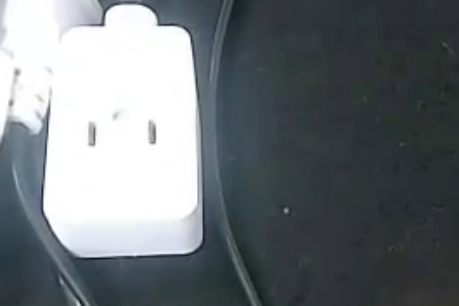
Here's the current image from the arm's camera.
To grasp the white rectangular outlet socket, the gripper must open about 3.1 cm.
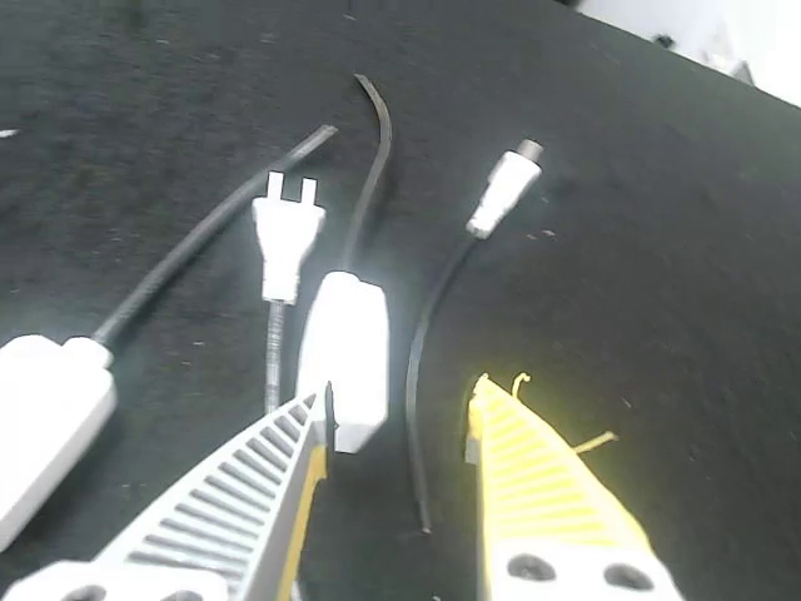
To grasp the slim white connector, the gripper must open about 1.7 cm.
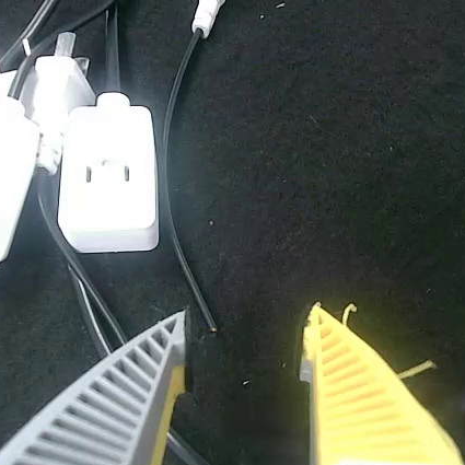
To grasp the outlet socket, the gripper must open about 3.1 cm.
